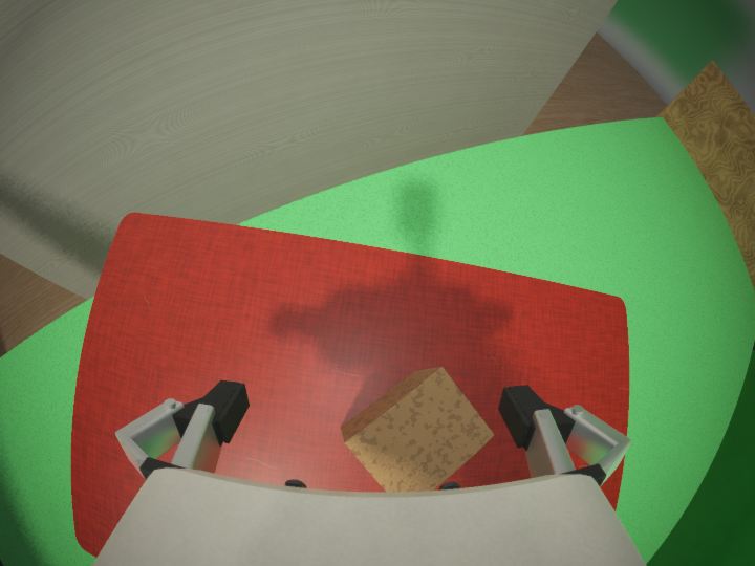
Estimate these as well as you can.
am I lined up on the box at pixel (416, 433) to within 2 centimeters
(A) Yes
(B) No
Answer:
(B)
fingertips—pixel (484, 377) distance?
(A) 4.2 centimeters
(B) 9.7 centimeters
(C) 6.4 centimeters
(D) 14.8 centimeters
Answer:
(D)
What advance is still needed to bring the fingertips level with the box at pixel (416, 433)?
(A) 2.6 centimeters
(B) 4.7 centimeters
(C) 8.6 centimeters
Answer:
(A)
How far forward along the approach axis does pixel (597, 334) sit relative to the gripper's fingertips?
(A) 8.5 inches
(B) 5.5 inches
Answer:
(B)
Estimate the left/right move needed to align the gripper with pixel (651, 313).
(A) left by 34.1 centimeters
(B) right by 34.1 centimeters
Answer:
(B)
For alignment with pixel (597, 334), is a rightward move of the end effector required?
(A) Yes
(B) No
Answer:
(A)
